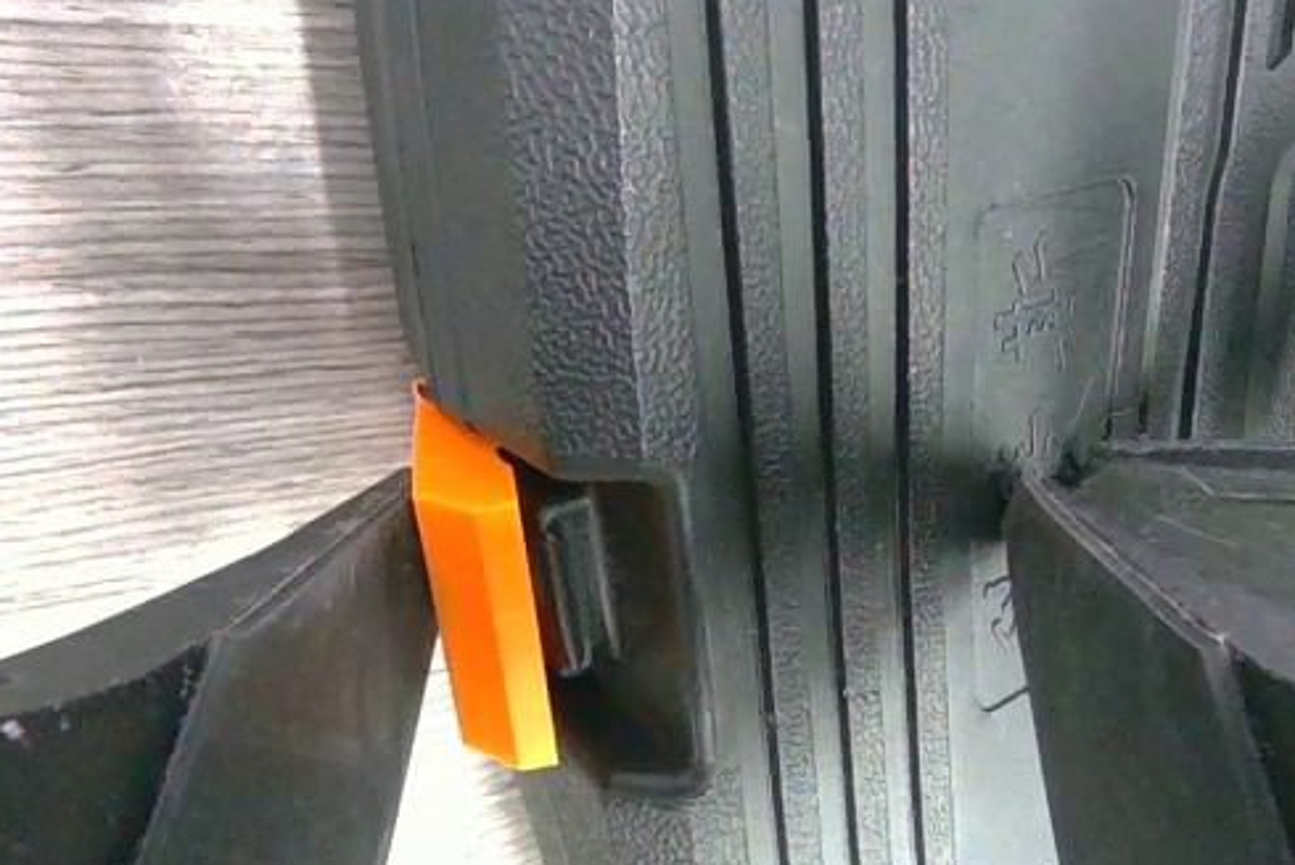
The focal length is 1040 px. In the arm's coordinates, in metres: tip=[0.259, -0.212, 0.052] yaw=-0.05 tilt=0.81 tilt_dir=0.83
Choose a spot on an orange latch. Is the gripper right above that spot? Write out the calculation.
Orange latch: pixel (463, 485)
Where the gripper would land: (723, 495)
Offset right in the image ≈ -0.043 m
Offset up in the image ≈ 0.016 m
Image right, in the arm's axes = (cos(yaw), sin(yaw)) = (cos(-0.05), sin(-0.05)) = (0.999, -0.050)
Image up, in the arm's axes = (-sin(yaw), cos(yaw)) = (0.050, 0.999)
Move = offset right × image right + offset up × image up = -0.043 × (0.999, -0.050) + 0.016 × (0.050, 0.999) = (-0.042, 0.018) m
Goal = tip + move = (0.259, -0.212) + (-0.042, 0.018) = (0.217, -0.194) m
Distance to move = √((-0.042)² + 0.018²) = 0.046 m
Lined up (within 0.02 m)? 0.046 ≥ 0.02, so no
